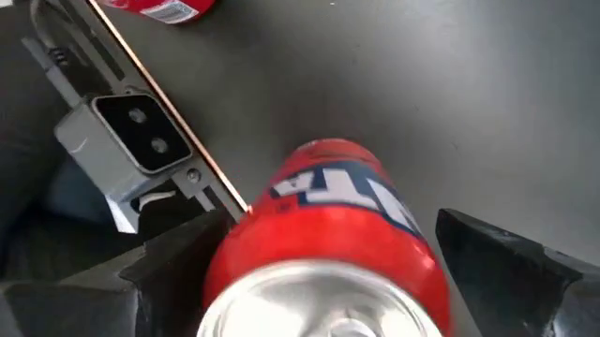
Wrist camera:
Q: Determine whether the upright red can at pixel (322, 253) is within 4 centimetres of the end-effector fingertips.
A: No.
